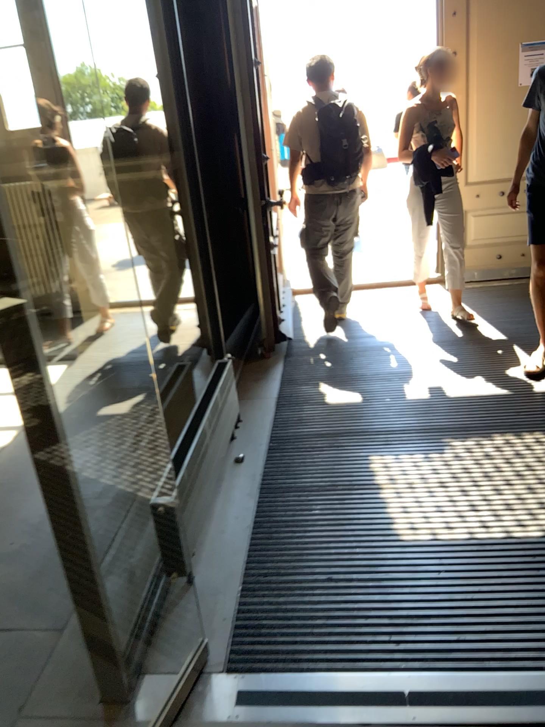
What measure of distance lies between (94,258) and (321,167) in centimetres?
159

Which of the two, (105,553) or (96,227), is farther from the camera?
(96,227)

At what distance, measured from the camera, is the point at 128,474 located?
2.82 m

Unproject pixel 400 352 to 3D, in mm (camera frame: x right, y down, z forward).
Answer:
(802, -21, 3777)

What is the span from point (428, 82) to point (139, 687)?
3.62 metres

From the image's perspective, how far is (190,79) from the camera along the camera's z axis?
161 inches

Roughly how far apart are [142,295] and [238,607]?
2.52 metres

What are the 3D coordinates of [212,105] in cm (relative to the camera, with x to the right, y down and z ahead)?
(-40, -173, 420)

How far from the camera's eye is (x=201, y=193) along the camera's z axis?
3229 mm

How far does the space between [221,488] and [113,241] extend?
6.51 ft

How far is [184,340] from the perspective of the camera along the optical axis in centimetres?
410

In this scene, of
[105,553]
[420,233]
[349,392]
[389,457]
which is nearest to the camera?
[105,553]

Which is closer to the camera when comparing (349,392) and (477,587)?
(477,587)

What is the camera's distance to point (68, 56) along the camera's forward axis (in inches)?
141

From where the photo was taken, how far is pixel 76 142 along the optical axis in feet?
12.0

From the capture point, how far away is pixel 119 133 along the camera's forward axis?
360 cm

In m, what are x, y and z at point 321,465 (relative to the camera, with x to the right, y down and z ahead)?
(0.22, 0.49, 2.70)

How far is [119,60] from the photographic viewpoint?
11.8 feet

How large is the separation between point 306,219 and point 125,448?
2.00 meters

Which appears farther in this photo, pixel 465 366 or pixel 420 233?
pixel 420 233

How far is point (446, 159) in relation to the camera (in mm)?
4082

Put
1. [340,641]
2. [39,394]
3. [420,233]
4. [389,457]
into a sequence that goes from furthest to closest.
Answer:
[420,233]
[389,457]
[340,641]
[39,394]

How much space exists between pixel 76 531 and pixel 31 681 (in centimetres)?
61
